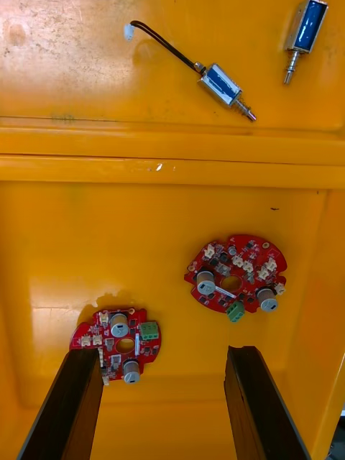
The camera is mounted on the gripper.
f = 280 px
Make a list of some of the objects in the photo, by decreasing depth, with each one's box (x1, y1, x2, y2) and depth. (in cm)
red circuit board: [70, 308, 161, 382]; 27.0 cm
red circuit board: [184, 234, 287, 313]; 25.4 cm

